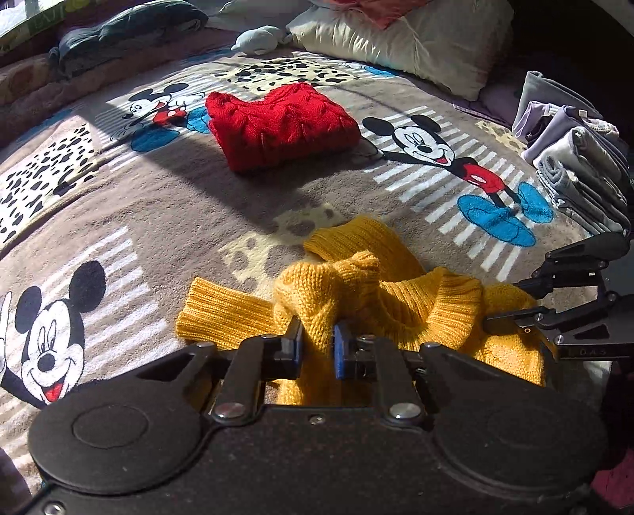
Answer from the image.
1. Measure the straight-line distance from the folded red sweater at (276, 123) to the point at (351, 18). Measure in meters. It may not be in the frame, in which case answer "not visible".
0.599
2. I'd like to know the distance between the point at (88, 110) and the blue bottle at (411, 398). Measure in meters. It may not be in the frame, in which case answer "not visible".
not visible
